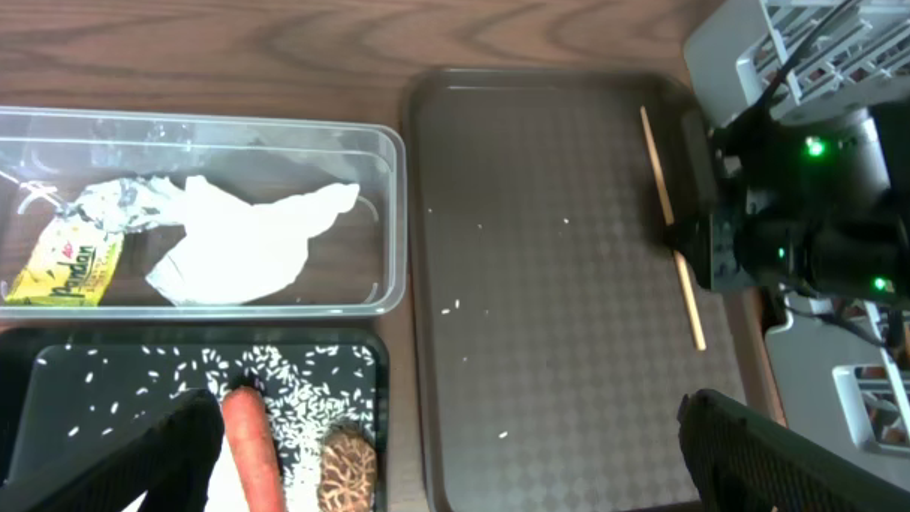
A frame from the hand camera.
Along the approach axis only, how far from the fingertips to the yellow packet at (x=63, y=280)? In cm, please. About 20.9 cm.
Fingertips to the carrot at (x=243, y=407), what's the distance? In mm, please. 296 mm, roughly.
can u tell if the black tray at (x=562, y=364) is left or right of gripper Right, that's it.
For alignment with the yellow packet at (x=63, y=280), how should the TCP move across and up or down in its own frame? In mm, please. You'd move 264 mm to the left and 93 mm down.
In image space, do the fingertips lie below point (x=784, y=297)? Yes.
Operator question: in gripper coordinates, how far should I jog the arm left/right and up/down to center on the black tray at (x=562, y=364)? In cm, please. To line the gripper up with the black tray at (x=562, y=364) in its own frame, it should move 9.0 cm to the right and 19.8 cm down.
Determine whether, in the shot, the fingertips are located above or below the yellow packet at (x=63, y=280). The fingertips appear below the yellow packet at (x=63, y=280) in the shot.
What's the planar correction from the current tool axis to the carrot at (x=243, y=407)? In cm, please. The in-plane displacement from the gripper axis to the carrot at (x=243, y=407) amounts to 14.8 cm to the left and 18.0 cm down.
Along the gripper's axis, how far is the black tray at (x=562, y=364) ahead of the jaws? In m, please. 0.251 m ahead.
